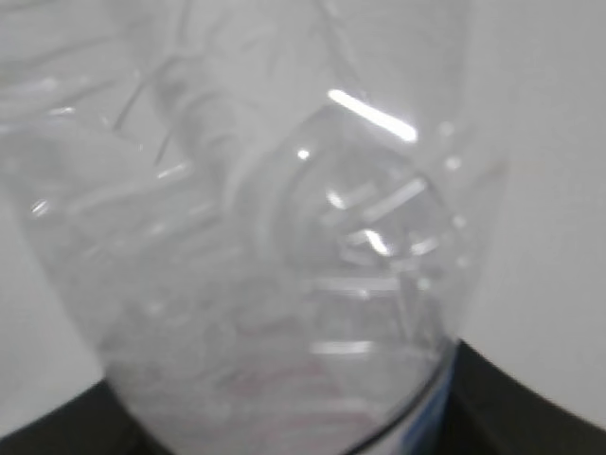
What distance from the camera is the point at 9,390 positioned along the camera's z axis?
0.22 metres

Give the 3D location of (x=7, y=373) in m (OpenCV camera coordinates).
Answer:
(-0.143, 0.078, 0.224)

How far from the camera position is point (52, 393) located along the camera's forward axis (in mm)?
245

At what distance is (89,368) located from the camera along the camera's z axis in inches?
10.69

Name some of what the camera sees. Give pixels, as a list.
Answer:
- clear ribbed bottle [284,246]

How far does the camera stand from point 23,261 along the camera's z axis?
0.812 ft

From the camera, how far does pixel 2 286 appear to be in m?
0.23

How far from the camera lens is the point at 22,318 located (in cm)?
23.9

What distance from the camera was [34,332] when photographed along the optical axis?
0.800 feet

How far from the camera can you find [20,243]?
0.816 feet
